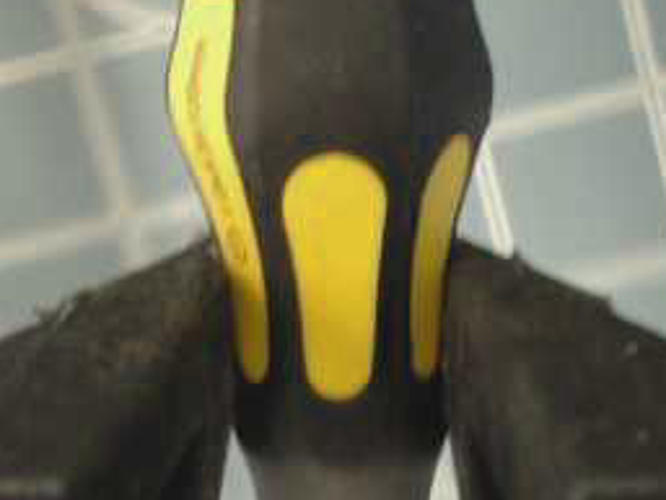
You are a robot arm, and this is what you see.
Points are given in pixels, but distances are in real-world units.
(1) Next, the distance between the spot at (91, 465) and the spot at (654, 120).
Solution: 15.5 cm
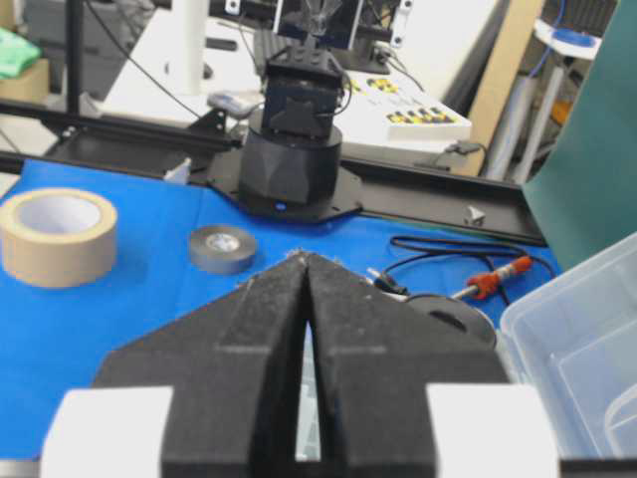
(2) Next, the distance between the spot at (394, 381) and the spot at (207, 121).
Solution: 94.7 cm
